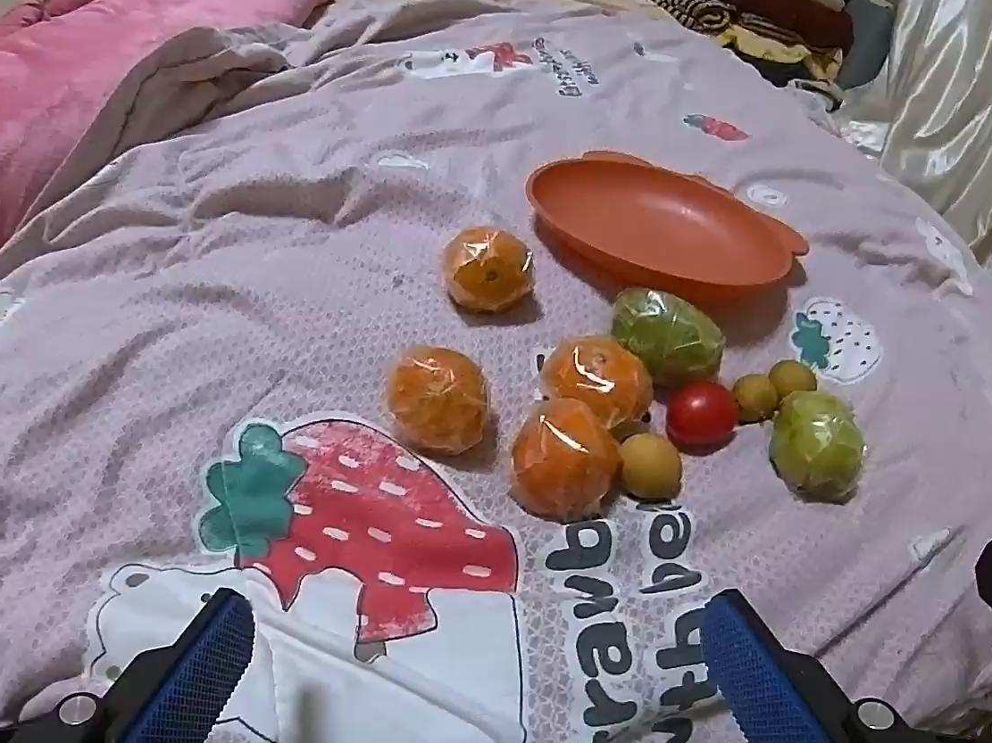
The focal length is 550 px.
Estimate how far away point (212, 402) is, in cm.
20.6
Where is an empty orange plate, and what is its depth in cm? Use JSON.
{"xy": [662, 231], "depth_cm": 30.2}
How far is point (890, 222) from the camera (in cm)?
34.8
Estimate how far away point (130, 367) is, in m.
0.20
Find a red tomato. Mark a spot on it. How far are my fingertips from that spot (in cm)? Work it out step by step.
Where the fingertips would meet: at (471, 591), depth ≈ 13.1 cm
Red tomato: at (702, 414), depth ≈ 21.5 cm
Ahead = object depth - fingertip depth = 21.5 - 13.1 = 8.4 cm
Right of the fingertips ≈ 9.6 cm
Down from the fingertips ≈ -4.9 cm
Distance = sqrt(ahead^2 + right^2 + down^2) = sqrt(8.4^2 + 9.6^2 + (-4.9)^2) = 13.7 cm
